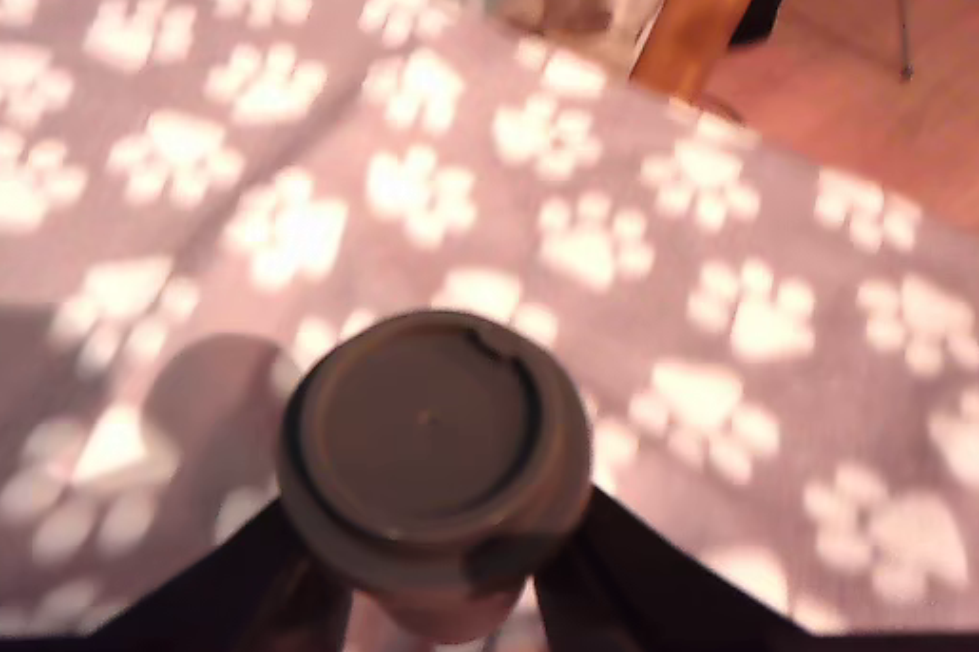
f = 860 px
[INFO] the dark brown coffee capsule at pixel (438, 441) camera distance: 8.8 centimeters.
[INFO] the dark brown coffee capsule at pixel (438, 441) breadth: 3.1 centimeters.
